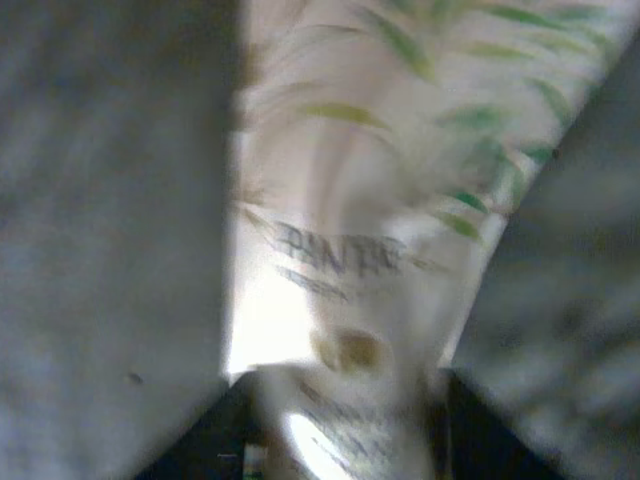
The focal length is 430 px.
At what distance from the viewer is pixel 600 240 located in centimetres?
9.7

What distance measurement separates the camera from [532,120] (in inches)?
3.55

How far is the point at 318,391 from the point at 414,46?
7.1cm

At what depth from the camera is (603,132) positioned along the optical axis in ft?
0.293

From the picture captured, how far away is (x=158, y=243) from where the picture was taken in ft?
0.401

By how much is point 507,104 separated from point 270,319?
6.7 centimetres

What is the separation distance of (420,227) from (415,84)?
3.0cm

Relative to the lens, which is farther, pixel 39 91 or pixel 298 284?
pixel 39 91

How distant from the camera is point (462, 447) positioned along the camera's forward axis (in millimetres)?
63

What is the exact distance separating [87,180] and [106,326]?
0.044 meters

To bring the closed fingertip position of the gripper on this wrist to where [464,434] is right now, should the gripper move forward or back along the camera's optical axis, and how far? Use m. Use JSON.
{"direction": "back", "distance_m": 0.029}

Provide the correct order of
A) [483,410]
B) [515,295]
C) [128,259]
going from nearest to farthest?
[483,410] → [515,295] → [128,259]

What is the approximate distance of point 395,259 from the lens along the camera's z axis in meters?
0.086

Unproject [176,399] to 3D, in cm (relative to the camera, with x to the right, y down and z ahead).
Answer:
(-4.4, 5.0, 13.7)

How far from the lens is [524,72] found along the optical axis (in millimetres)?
87

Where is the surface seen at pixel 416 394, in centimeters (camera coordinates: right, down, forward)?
(1.8, 2.9, 8.1)

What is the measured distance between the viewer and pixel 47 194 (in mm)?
122

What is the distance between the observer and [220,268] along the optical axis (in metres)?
0.121

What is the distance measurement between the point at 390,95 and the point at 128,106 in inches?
2.58

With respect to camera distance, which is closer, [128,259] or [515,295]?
[515,295]

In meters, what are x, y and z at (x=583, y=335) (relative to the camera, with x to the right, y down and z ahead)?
(0.067, 0.024, 0.105)

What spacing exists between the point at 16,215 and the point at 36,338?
0.038m

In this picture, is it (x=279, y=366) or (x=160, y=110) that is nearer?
(x=279, y=366)

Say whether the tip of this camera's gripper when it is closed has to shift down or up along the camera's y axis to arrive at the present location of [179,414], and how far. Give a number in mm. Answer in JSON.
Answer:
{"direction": "down", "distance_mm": 21}

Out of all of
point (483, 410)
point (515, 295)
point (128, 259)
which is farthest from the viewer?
point (128, 259)

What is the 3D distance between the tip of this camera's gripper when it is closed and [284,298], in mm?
27

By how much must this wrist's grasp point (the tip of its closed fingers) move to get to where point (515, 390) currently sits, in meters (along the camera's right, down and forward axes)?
(0.047, 0.007, 0.018)
